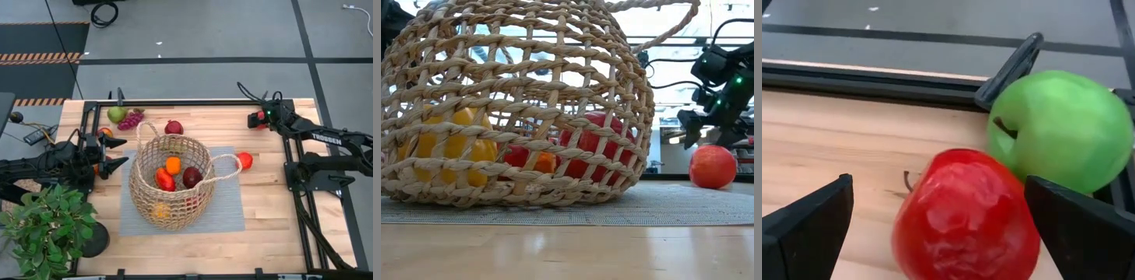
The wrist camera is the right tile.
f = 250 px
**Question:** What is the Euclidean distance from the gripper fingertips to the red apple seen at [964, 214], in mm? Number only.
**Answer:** 15

